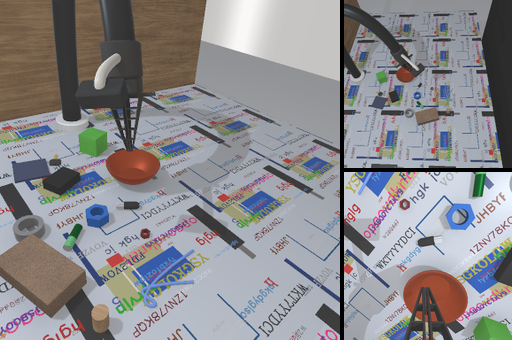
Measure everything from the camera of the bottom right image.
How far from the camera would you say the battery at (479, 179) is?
189 mm from the camera.
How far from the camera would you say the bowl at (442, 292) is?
273 mm from the camera.
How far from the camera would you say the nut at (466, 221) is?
205 mm from the camera.
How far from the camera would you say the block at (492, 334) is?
248 mm from the camera.
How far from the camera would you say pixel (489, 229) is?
224 mm from the camera.
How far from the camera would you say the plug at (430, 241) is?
228 mm from the camera.
